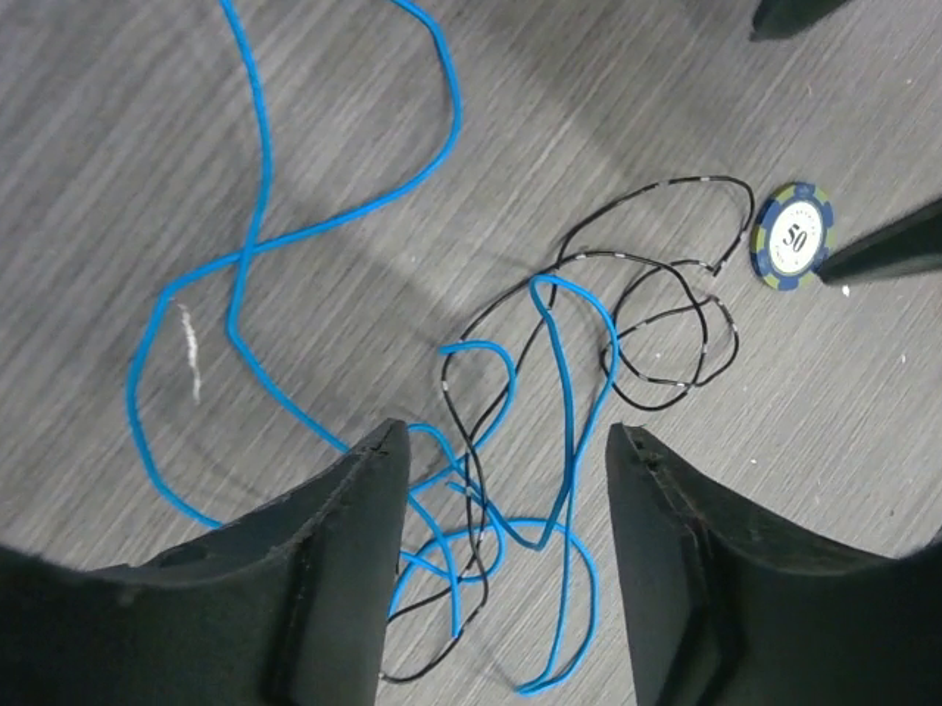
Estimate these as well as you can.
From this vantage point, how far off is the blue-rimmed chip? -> 23.6 centimetres
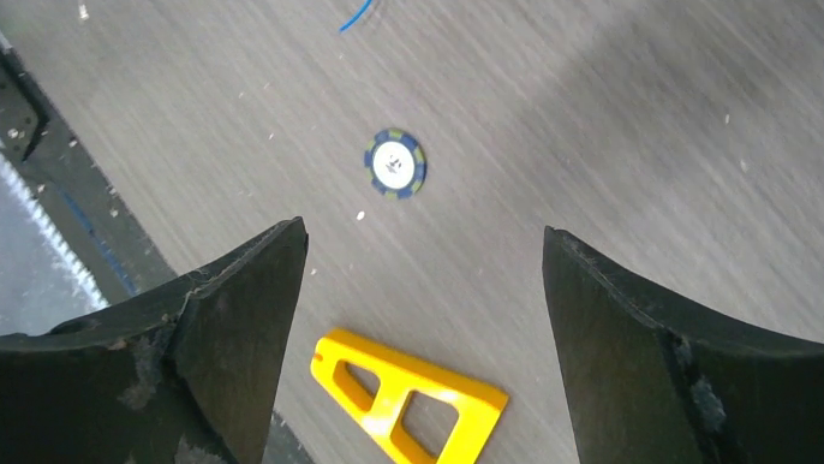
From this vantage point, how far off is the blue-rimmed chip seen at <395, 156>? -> 29.7 centimetres
